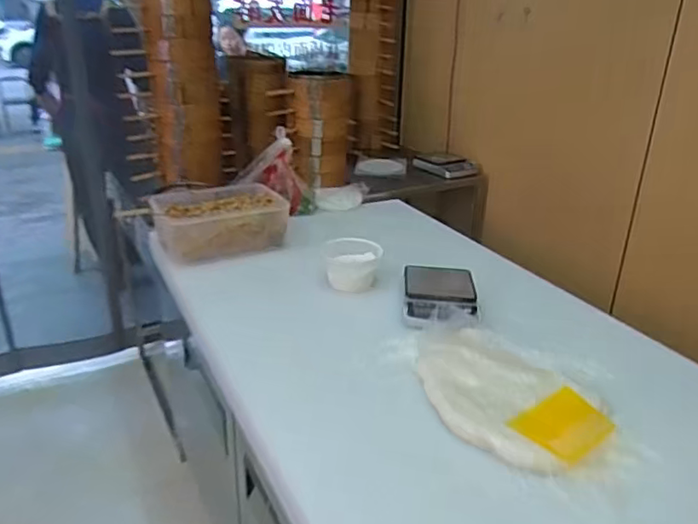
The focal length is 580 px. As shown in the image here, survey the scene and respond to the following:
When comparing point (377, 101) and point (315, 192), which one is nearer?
point (315, 192)

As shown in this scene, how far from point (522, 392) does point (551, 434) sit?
80 mm

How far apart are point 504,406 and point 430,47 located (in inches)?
66.35

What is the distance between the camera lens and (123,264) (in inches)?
91.10

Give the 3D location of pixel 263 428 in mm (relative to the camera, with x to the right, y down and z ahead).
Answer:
(-138, 270, 944)

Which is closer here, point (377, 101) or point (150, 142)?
point (150, 142)

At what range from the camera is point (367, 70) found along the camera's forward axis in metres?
2.29

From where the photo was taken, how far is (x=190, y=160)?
174.3cm

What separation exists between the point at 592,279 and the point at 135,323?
1710 millimetres

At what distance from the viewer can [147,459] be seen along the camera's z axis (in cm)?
242.3

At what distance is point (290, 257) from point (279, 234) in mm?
76

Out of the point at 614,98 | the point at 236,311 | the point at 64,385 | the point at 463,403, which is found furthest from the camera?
the point at 64,385

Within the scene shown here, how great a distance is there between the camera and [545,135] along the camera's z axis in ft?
6.12

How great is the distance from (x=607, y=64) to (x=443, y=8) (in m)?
0.71

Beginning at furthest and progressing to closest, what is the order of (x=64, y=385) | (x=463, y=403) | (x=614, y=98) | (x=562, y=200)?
(x=64, y=385), (x=562, y=200), (x=614, y=98), (x=463, y=403)

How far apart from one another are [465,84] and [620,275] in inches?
35.02

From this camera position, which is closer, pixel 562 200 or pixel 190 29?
pixel 190 29

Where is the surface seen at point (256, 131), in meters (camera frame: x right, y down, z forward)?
(-0.317, -0.447, 1.985)

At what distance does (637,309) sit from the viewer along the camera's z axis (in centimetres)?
165.1

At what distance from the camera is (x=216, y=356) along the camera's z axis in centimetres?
109.8

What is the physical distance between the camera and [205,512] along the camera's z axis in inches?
57.23

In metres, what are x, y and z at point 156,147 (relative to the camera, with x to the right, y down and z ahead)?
(-0.592, -0.353, 1.790)

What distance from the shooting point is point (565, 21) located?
171.9 cm
